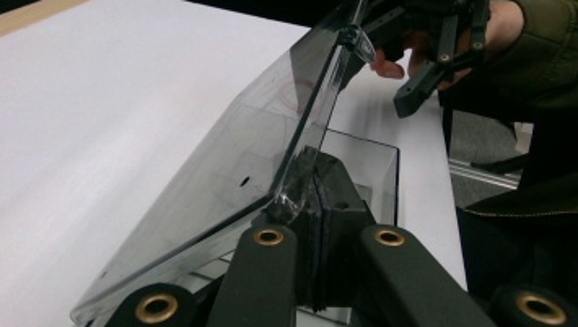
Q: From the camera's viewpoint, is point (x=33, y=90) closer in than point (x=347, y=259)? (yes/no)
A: no
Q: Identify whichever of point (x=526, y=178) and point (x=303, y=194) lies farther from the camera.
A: point (x=526, y=178)
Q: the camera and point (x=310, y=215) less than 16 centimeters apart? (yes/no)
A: yes
